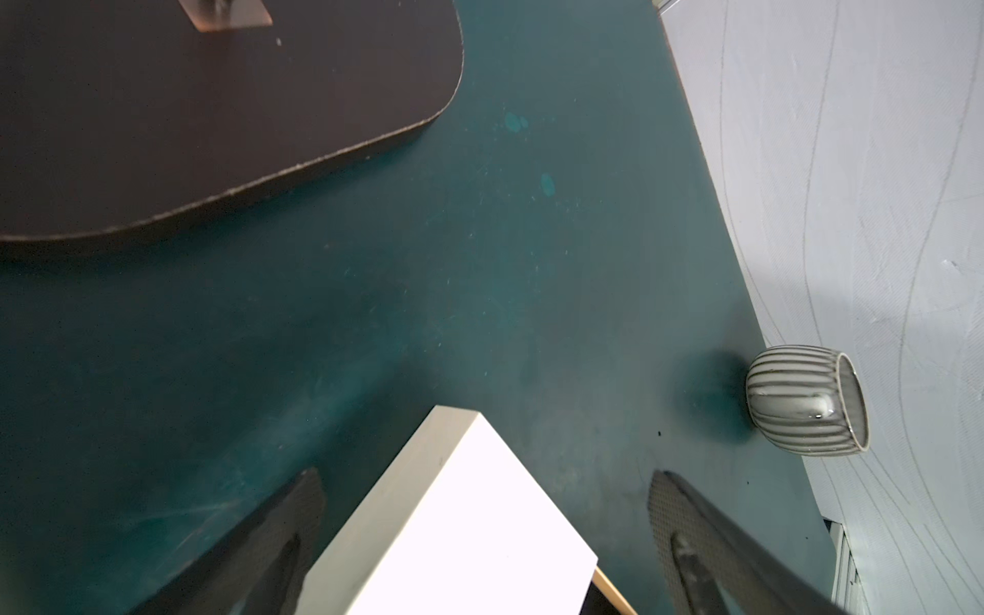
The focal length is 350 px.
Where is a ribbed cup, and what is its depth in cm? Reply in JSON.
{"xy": [807, 411], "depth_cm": 29.8}
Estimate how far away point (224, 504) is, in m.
0.108
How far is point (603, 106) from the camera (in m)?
0.287
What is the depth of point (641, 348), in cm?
26.5
